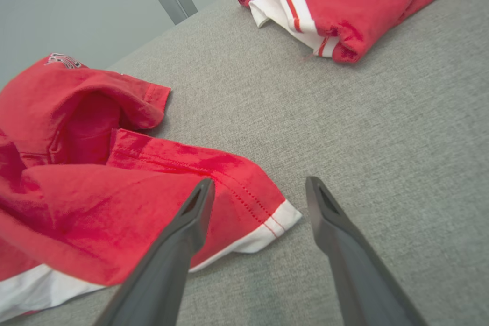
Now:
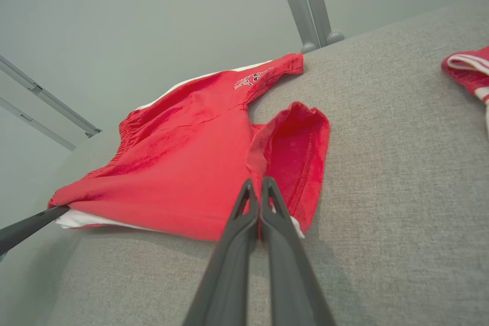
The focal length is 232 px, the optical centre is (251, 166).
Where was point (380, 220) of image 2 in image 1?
[199, 88]
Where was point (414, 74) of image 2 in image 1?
[226, 12]
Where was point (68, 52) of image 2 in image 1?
out of view
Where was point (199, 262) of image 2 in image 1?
hidden
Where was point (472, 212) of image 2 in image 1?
[246, 63]
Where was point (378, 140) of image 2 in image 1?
[201, 51]
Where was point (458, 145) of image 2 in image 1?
[242, 36]
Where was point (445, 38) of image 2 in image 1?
out of view
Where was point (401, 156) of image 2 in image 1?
[213, 53]
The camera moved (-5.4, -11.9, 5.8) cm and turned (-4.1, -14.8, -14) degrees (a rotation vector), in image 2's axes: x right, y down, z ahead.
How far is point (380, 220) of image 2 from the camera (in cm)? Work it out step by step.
Match in image 1: (199, 88)
Lens distortion: small
Corrected for the turn = (199, 88) rotated by (4.1, 14.8, 14) degrees = (281, 67)
Shift in y = 67 - 220 = -153 px
Pixels from centre = 67 - 166 = -99 px
Depth = (focal length * move down - pixels from centre * move ahead) / shift = (232 * (-11.9) - (-99) * 5.8) / (-153) = (-2760.8 - (-574.2)) / (-153) = -2186.6 / (-153) = 14.3 cm
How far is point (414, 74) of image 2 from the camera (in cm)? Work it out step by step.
Match in image 1: (226, 12)
Lens distortion: small
Corrected for the turn = (226, 12) rotated by (4.1, 14.8, 14) degrees = (330, -12)
Shift in y = -12 - 74 = -86 px
Pixels from centre = -12 - 166 = -178 px
Depth = (focal length * move down - pixels from centre * move ahead) / shift = (232 * (-11.9) - (-178) * 5.8) / (-86) = (-2760.8 - (-1032.4)) / (-86) = -1728.4 / (-86) = 20.1 cm
